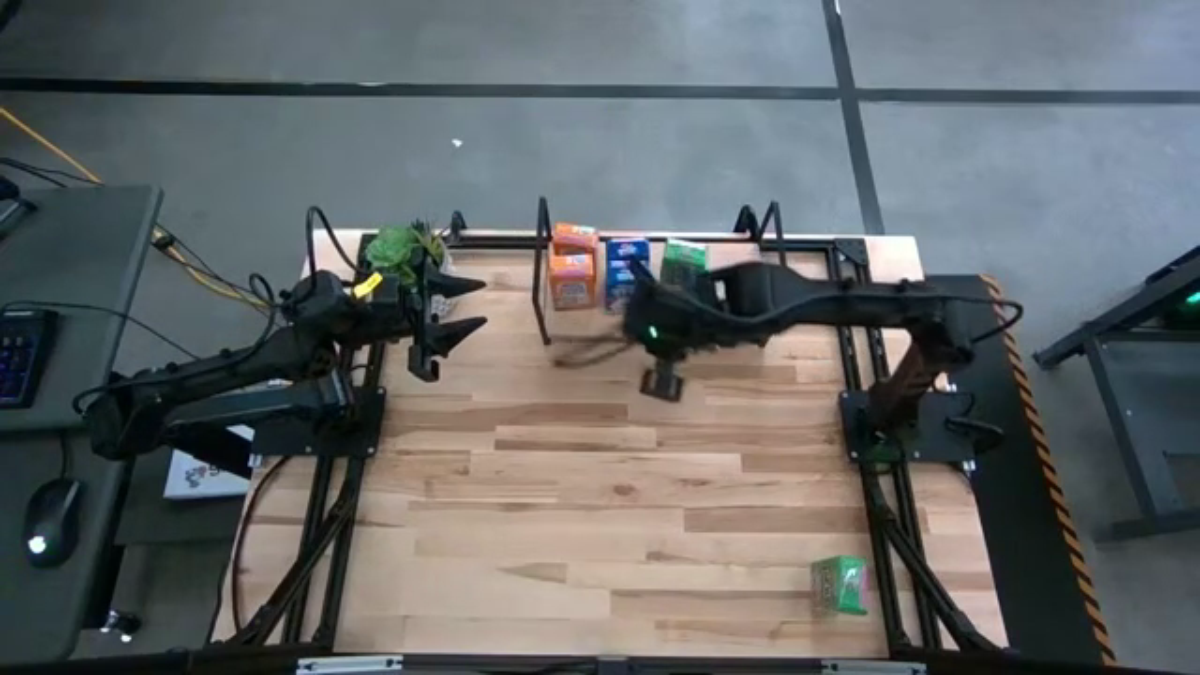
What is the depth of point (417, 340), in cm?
75.8
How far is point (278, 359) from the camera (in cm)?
77.1
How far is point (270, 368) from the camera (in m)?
0.775
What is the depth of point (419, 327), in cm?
77.0
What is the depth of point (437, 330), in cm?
75.9
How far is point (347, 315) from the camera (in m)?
0.747
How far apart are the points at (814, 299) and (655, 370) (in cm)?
21.6
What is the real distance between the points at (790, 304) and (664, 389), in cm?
20.7
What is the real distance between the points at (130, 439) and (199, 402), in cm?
9.6
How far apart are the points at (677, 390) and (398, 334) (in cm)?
37.1
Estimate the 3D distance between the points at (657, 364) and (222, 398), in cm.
60.8
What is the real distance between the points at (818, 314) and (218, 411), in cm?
78.9
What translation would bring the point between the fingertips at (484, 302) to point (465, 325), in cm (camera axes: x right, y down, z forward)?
-2.1, 3.0, -1.8
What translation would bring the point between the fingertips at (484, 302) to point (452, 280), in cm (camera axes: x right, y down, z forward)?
-4.4, -3.0, 0.8
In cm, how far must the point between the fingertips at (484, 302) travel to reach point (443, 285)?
6.2
